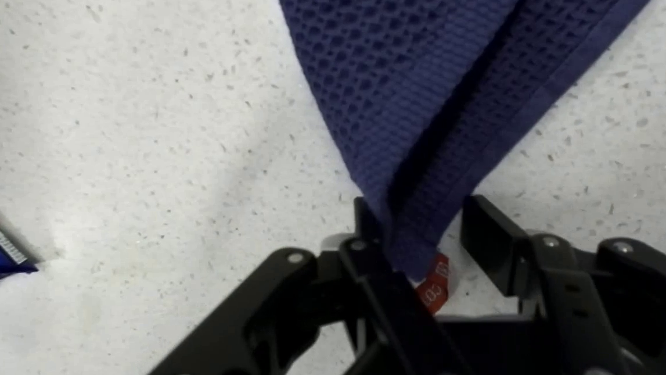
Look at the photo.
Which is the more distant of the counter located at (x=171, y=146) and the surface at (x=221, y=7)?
Probably the counter located at (x=171, y=146).
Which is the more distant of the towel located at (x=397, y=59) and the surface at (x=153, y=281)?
Probably the surface at (x=153, y=281).
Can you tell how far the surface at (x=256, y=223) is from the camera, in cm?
Its depth is about 20.0 centimetres.
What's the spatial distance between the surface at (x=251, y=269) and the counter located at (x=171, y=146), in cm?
approx 7.0 centimetres
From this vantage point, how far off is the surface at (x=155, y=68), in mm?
The camera is 182 millimetres from the surface at (x=155, y=68).
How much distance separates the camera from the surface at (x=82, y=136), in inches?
It's 8.2 inches away.
